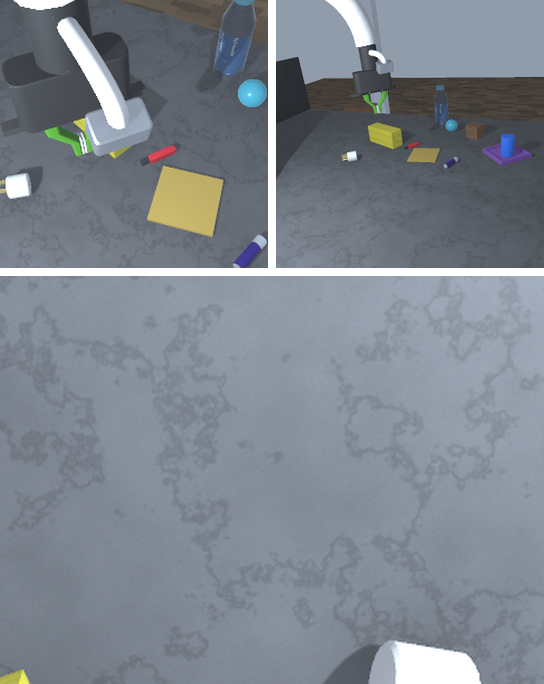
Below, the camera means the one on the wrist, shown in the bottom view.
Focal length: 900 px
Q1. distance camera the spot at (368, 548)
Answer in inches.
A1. Roughly 12.2 in.

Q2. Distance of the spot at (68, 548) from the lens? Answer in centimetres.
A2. Roughly 29.8 cm.

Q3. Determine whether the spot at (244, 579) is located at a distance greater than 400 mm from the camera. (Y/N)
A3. N.

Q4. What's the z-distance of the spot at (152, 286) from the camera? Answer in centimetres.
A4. Roughly 27.4 cm.

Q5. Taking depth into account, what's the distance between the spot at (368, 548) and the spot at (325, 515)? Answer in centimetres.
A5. Roughly 1.9 cm.

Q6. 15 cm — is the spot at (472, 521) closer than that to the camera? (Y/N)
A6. N.

